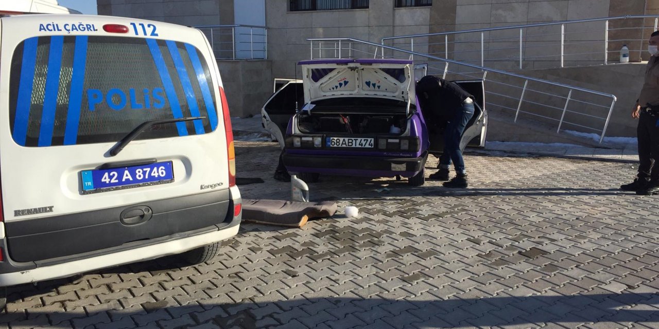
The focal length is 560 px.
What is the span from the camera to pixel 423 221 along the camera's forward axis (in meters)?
6.05

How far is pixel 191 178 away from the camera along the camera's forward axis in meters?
4.14

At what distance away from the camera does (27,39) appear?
3400mm

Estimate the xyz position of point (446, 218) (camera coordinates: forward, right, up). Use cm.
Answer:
(617, 129, -60)

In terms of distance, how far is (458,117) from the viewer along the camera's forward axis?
7.55 metres

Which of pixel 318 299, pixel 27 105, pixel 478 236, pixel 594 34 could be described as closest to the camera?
pixel 27 105

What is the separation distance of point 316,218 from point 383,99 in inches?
92.6

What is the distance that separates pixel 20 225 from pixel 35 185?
26cm

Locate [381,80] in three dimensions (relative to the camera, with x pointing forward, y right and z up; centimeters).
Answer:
(754, 71, 114)

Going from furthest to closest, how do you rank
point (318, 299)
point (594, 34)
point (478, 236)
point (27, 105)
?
point (594, 34), point (478, 236), point (318, 299), point (27, 105)

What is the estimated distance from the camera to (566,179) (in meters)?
8.22

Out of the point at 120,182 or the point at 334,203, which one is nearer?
the point at 120,182

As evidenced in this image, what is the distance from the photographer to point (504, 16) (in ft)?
46.1

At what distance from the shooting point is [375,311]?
389 cm

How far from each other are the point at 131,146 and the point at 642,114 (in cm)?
634

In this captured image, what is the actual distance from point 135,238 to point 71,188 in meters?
0.57

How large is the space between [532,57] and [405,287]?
11130mm

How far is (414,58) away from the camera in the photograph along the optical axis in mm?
14867

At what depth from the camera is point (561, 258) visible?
4945 millimetres

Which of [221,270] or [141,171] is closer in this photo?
[141,171]

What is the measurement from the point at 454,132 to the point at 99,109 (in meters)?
5.06

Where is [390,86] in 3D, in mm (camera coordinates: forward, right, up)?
(7551, 826, 1056)

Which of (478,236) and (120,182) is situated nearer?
(120,182)
